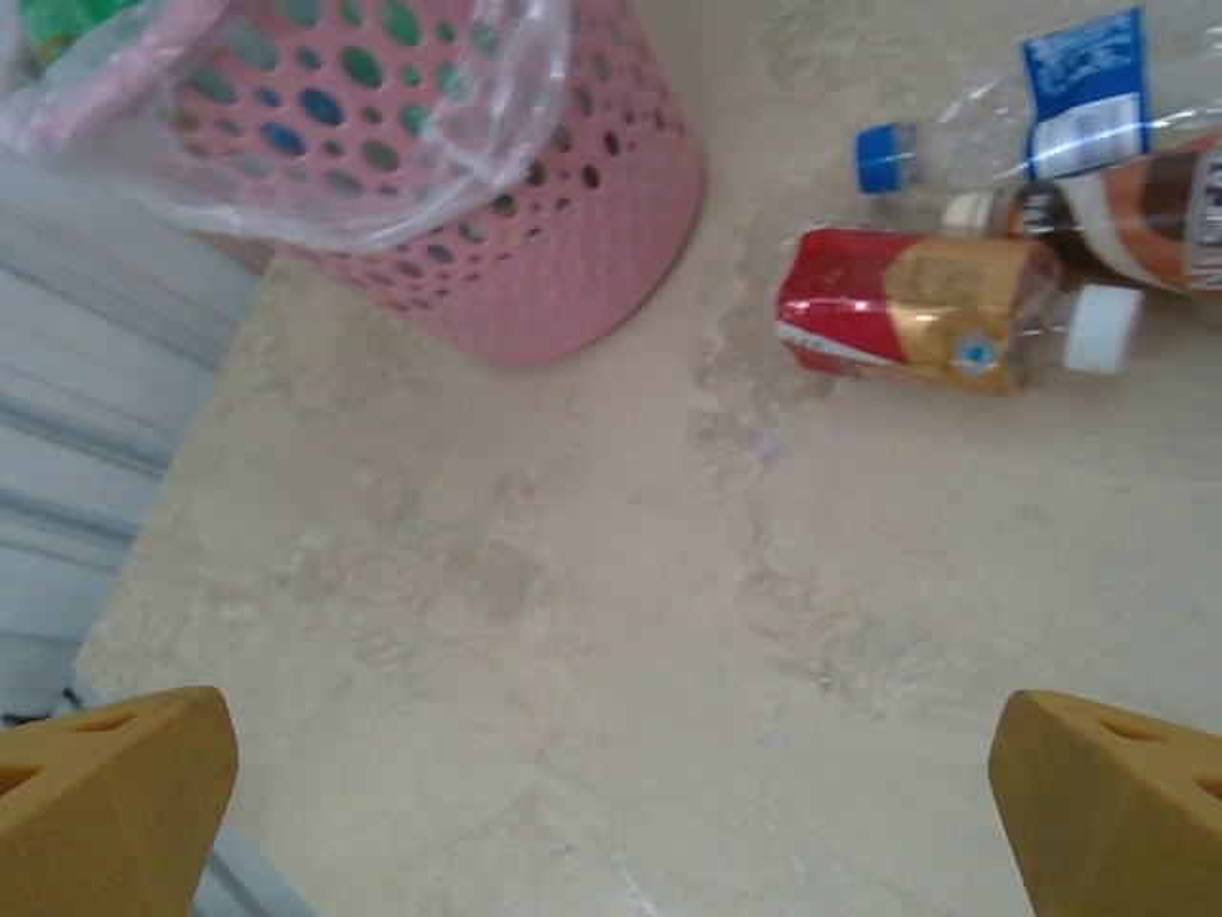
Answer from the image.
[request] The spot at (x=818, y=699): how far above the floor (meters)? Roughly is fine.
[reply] It's 0.00 metres up.
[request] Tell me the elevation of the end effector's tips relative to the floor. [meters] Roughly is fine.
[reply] I'd estimate 0.23 metres.
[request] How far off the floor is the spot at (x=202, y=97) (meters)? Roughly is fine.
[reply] It's 0.24 metres up.
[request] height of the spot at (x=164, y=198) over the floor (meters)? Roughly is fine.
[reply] Its height is 0.22 metres.
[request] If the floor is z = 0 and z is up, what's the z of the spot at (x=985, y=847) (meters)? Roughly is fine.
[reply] Its height is 0.00 metres.
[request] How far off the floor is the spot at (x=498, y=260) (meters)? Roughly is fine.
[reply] Its height is 0.10 metres.
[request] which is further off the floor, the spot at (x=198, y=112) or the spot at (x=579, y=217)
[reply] It's the spot at (x=198, y=112).
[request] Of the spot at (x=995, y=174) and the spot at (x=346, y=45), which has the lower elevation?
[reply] It's the spot at (x=995, y=174).
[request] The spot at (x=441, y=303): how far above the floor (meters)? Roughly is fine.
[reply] It's 0.09 metres up.
